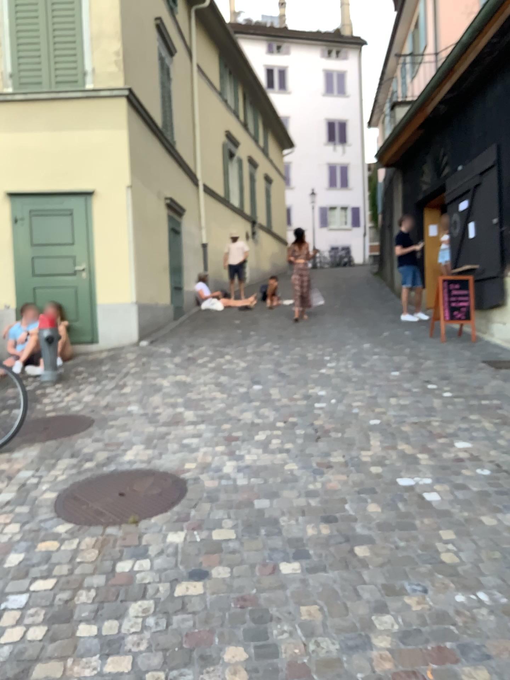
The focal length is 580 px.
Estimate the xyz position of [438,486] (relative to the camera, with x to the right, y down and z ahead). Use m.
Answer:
(1.05, 0.87, 3.26)

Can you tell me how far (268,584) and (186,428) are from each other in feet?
7.10

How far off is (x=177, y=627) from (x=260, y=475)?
1399 millimetres

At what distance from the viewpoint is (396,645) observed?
198 centimetres

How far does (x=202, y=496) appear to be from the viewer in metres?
3.19

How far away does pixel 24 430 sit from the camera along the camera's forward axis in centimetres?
438

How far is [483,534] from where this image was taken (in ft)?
8.97

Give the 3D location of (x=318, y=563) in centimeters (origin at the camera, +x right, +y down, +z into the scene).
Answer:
(28, 101, 252)

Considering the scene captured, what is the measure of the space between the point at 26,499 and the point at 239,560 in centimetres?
139

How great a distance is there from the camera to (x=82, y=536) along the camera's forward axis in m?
2.80

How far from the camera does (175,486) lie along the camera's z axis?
3348mm

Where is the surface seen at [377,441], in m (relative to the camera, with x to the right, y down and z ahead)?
(0.86, 0.75, 4.00)

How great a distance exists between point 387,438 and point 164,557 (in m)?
2.01

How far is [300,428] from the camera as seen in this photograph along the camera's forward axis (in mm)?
4336

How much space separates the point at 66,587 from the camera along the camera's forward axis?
2.38 metres

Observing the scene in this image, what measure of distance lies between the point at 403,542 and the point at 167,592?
1.11 m

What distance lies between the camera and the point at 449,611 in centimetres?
217
